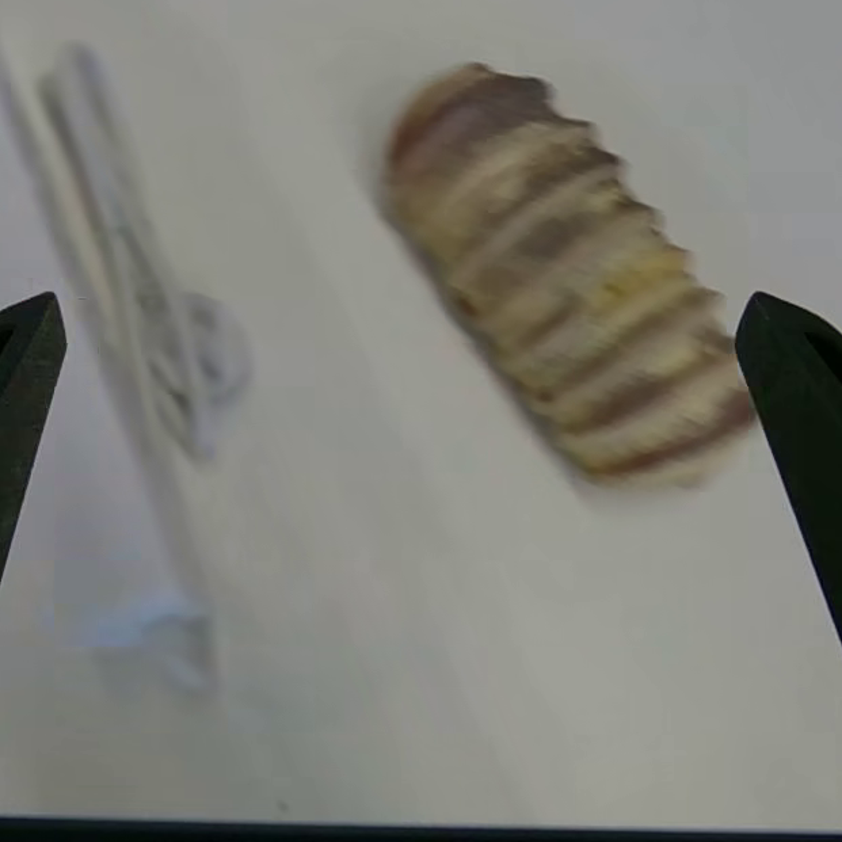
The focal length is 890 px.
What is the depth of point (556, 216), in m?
0.281
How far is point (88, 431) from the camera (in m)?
0.288
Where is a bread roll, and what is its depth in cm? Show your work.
Pixel: (562, 342)
Edges: (423, 86), (707, 472)
Span in the image = sqrt((707 - 423)**2 + (472 - 86)**2) = 479 px
Physical span ~ 15.7 cm
Distance from the camera = focal length * physical span / span in the image = 890 * 15.7 / 479 = 29.2 cm
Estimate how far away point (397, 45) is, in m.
0.351
